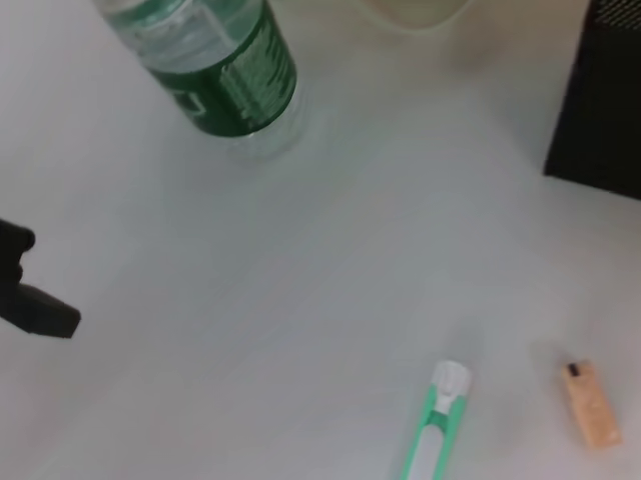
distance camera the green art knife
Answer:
240 millimetres
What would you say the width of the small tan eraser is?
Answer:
13 millimetres
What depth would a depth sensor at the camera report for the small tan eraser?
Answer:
225 millimetres
